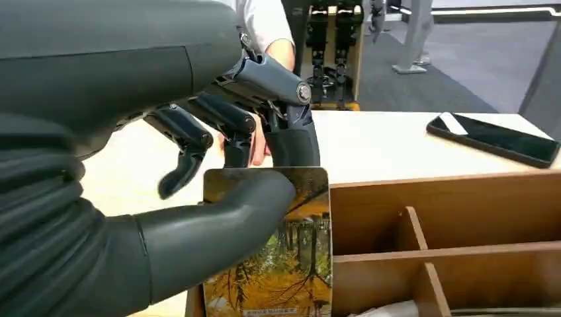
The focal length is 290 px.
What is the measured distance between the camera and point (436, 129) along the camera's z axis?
0.448m

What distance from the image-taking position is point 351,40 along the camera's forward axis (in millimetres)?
1980

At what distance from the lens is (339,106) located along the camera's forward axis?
2219 millimetres

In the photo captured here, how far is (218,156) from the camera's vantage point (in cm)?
43.3

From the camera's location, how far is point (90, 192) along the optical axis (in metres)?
0.361

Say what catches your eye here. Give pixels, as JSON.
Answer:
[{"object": "box", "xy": [464, 198]}]
